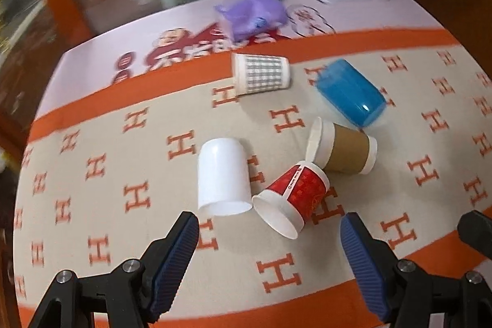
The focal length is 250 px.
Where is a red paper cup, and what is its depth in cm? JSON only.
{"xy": [289, 200], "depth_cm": 27.5}
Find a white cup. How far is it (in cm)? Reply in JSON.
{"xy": [223, 176], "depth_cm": 30.4}
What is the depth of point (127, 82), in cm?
47.7
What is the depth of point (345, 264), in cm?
29.6
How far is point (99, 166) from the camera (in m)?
0.379
